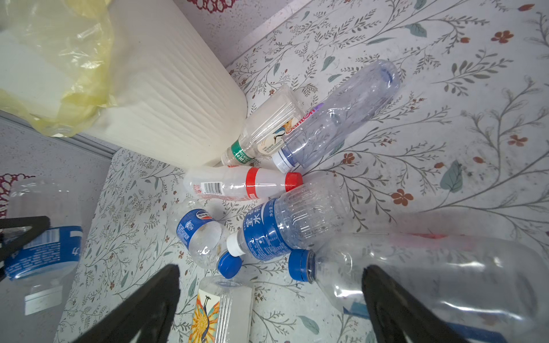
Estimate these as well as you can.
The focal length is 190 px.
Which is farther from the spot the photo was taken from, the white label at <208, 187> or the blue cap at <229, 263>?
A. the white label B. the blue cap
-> A. the white label
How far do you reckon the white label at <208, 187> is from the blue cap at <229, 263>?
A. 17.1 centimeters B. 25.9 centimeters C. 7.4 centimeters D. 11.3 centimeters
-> D. 11.3 centimeters
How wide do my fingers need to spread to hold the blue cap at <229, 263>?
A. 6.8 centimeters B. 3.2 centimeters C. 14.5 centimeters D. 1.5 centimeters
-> B. 3.2 centimeters
